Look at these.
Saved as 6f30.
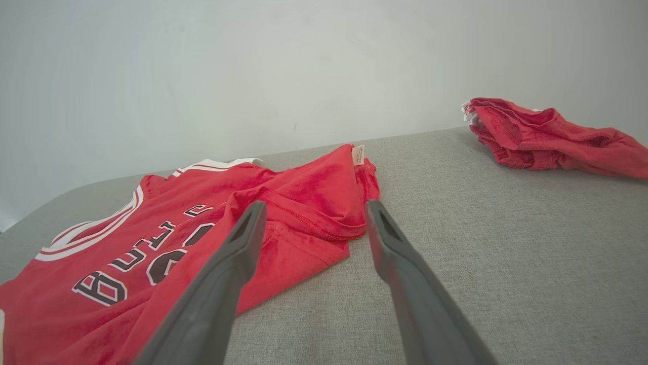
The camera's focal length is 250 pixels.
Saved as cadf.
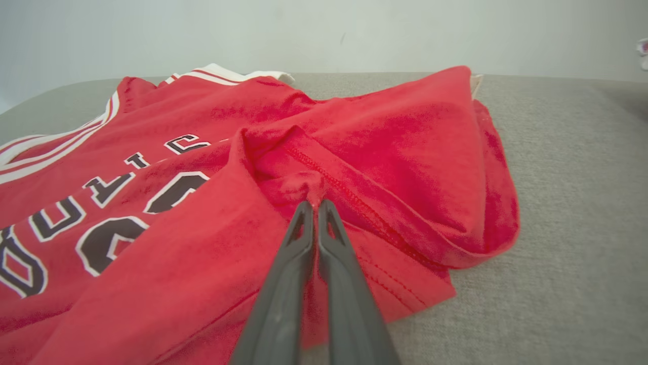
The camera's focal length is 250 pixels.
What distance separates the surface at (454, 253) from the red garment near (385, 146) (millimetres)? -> About 67 mm.
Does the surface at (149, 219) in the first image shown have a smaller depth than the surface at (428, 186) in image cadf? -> No.
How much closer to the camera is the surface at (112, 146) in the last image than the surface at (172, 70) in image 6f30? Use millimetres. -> 344 mm.
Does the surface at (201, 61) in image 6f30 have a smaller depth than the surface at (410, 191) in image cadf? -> No.
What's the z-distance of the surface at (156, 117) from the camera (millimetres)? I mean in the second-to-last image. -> About 605 mm.
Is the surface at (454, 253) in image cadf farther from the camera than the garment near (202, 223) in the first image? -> No.
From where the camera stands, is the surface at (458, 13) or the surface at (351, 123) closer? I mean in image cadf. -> The surface at (351, 123).
